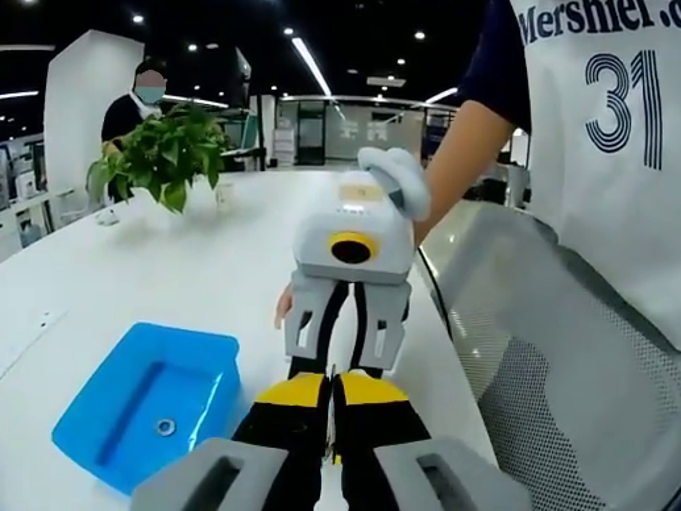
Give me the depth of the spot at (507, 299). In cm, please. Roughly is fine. approx. 30cm
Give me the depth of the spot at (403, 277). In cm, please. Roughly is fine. approx. 18cm
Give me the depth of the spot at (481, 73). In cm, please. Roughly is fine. approx. 27cm
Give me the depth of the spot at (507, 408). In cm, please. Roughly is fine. approx. 22cm
